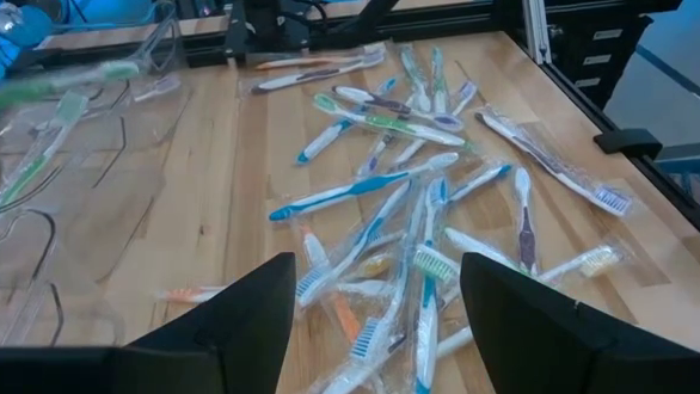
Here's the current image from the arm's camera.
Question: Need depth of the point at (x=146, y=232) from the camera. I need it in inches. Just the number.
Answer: 14

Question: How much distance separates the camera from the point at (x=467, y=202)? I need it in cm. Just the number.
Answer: 36

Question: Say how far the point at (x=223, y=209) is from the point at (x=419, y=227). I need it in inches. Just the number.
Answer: 7

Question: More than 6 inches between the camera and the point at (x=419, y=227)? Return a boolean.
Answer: True

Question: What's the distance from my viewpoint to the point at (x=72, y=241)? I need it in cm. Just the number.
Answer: 35

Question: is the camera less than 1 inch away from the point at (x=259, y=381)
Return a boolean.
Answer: False

